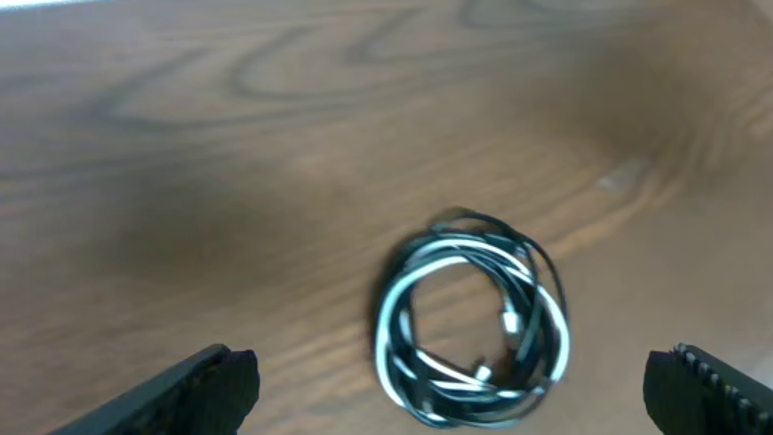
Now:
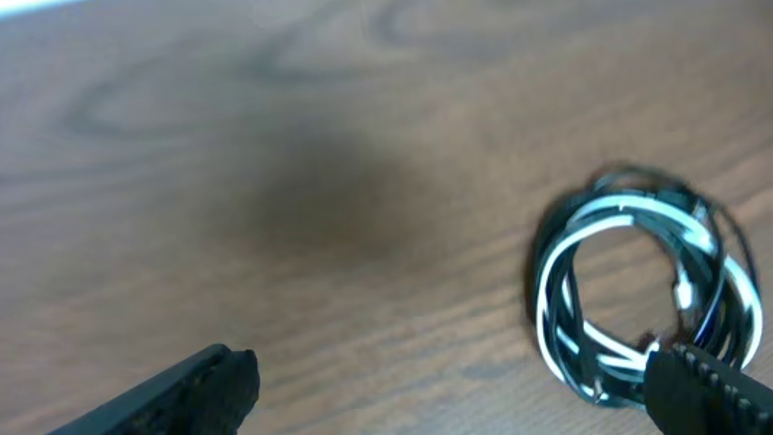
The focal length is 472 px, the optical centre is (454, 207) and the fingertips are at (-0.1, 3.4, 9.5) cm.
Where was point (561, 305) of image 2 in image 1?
[400, 338]
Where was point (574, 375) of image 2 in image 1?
[411, 401]
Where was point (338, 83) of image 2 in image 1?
[191, 130]
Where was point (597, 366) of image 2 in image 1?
[431, 391]
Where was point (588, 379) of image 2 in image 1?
[419, 404]
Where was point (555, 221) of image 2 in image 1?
[395, 262]
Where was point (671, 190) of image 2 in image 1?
[495, 233]
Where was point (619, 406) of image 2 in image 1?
[454, 426]
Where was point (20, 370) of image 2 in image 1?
out of view
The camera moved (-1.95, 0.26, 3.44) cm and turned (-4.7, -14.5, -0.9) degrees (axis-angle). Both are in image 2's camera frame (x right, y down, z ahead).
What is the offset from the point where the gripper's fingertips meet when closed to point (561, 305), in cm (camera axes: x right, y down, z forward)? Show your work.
Match in image 1: (400, 338)
Lens distortion: small
Without the rotation = (400, 338) rotated by (4.7, 14.5, 0.9) degrees = (518, 297)
Shift in x = 518 − 561 = -43 px
Pixels from centre = 518 − 454 = 64 px
Depth = (focal length × move right − pixels from centre × move ahead) ÷ shift = (472 × (-1.95) − 64 × 3.44) ÷ (-43) = (-920.4 − 220.16) ÷ (-43) = -1140.56 ÷ (-43) = 26.5 cm
Right of the camera = (x − centre x) × depth ÷ focal length = (561 − 454) × 26.5 ÷ 472 = 6.0 cm
Down from the camera = (y − centre y) × depth ÷ focal length = (305 − 207) × 26.5 ÷ 472 = 5.5 cm
Offset = (right, down, depth) − fingertips = (6.0, 5.5, 26.5) − (-0.1, 3.4, 9.5) = (6.1, 2.1, 17.0) cm
Between the fingers? no
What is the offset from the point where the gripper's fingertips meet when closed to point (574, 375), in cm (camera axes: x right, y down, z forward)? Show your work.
Match in image 1: (411, 401)
Lens distortion: small
Without the rotation = (411, 401) rotated by (4.7, 14.5, 0.9) degrees = (528, 359)
Shift in x = 528 − 574 = -46 px
Pixels from centre = 528 − 454 = 74 px
Depth = (focal length × move right − pixels from centre × move ahead) ÷ shift = (472 × (-1.95) − 74 × 3.44) ÷ (-46) = (-920.4 − 254.56) ÷ (-46) = -1174.96 ÷ (-46) = 25.5 cm
Right of the camera = (x − centre x) × depth ÷ focal length = (574 − 454) × 25.5 ÷ 472 = 6.5 cm
Down from the camera = (y − centre y) × depth ÷ focal length = (375 − 207) × 25.5 ÷ 472 = 9.1 cm
Offset = (right, down, depth) − fingertips = (6.5, 9.1, 25.5) − (-0.1, 3.4, 9.5) = (6.6, 5.7, 16.0) cm
Between the fingers? no
